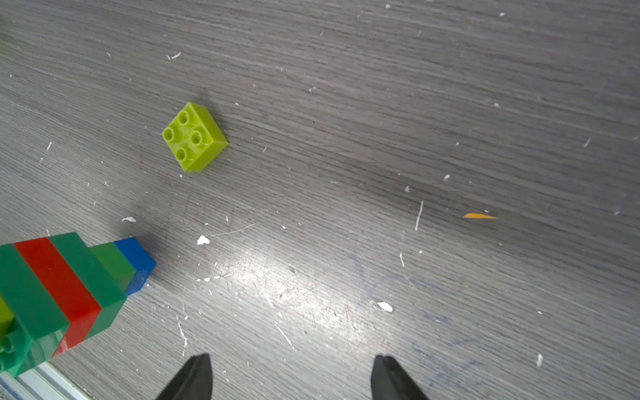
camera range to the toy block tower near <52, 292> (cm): 16.4
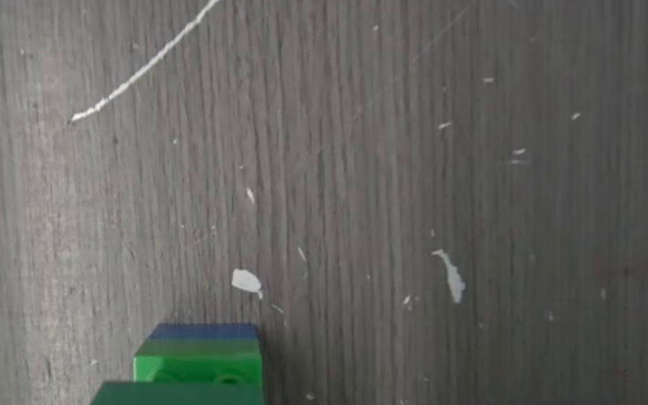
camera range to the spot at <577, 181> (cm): 16.5
